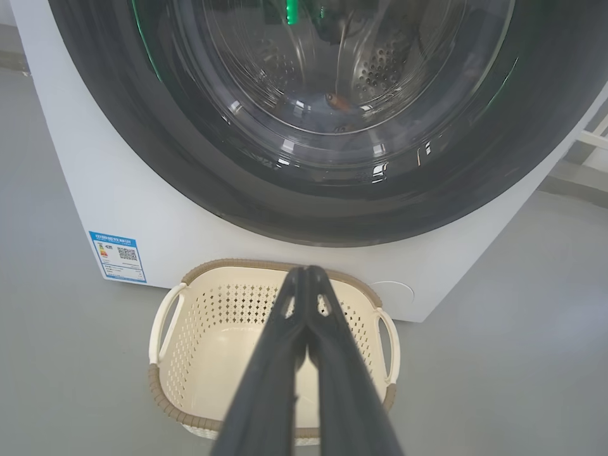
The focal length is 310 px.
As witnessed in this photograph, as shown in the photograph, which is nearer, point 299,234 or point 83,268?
point 299,234

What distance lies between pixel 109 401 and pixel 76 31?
0.433 metres

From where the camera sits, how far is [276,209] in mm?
362

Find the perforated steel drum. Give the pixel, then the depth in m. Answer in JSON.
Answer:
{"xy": [378, 69], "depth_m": 0.316}

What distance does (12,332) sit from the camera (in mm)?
449

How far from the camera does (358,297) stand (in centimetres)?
47.1

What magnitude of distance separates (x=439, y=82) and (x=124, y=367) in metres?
0.549

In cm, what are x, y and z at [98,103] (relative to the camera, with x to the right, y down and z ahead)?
(-19.6, -11.9, 29.2)

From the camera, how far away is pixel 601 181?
1.189m

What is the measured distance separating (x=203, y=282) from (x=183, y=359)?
108 millimetres

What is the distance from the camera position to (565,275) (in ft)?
2.615

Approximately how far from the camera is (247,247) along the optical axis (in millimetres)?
456

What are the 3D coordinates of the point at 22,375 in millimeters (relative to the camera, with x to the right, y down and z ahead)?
(-377, 198, 411)

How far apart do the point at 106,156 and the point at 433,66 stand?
374 mm

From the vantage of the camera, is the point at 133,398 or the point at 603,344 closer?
the point at 133,398

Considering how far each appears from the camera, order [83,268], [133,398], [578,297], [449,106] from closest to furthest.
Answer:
[449,106] → [133,398] → [83,268] → [578,297]

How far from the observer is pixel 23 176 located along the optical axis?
664 millimetres

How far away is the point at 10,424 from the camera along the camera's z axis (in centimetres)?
37.0
